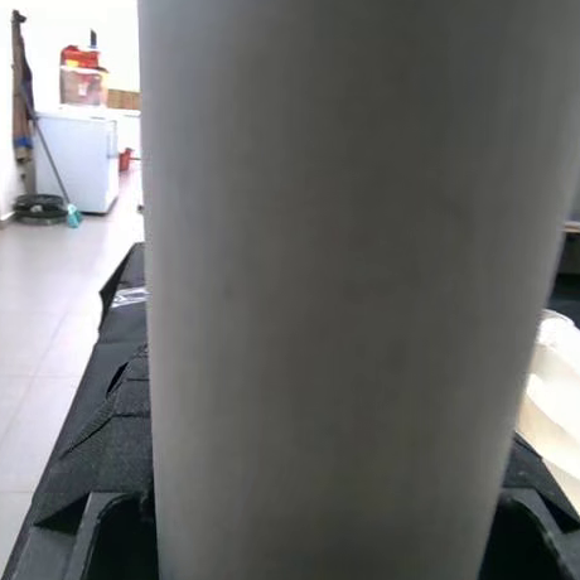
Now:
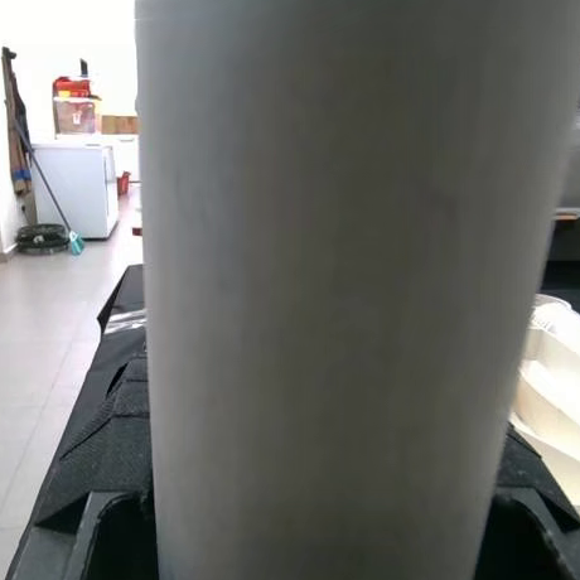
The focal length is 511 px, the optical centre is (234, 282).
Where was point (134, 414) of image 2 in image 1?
on the gripper
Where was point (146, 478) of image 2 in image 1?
on the gripper
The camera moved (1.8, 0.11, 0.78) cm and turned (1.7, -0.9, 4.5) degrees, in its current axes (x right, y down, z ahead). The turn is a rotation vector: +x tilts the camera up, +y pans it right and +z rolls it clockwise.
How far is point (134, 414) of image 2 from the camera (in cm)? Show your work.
In image 1: it moves with the camera, so can't triangulate
Depth by eye ≈ 7.3 cm
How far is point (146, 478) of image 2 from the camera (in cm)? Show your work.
In image 1: it moves with the camera, so can't triangulate
Depth by eye ≈ 6.2 cm
